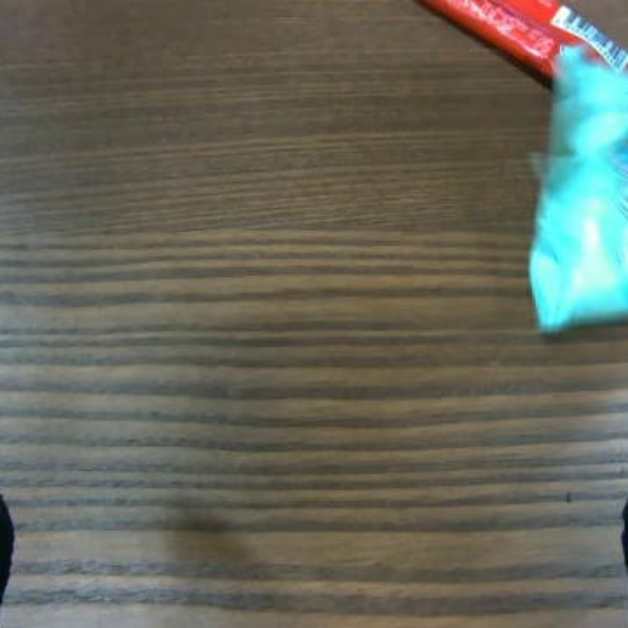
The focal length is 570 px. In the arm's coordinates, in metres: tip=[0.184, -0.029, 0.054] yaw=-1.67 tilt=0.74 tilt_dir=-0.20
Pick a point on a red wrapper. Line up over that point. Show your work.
Red wrapper: pixel (532, 27)
Spot straight below the gripper: (306, 499)
Error right in the image ~ 0.078 m
Error up in the image ~ 0.165 m
Image right, in the arm's axes = (cos(yaw), sin(yaw)) = (cos(-1.67), sin(-1.67)) = (-0.099, -0.995)
Image up, in the arm's axes = (-sin(yaw), cos(yaw)) = (0.995, -0.099)
Move = error right * image right + error up * image up = 0.078 * (-0.099, -0.995) + 0.165 * (0.995, -0.099) = (0.156, -0.094) m
Target = tip + move = (0.184, -0.029) + (0.156, -0.094) = (0.340, -0.123) m
Length of the move = sqrt(0.156**2 + (-0.094)**2) = 0.182 m
Lined up before moving (within 0.02 m)? 0.182 >= 0.02, so no
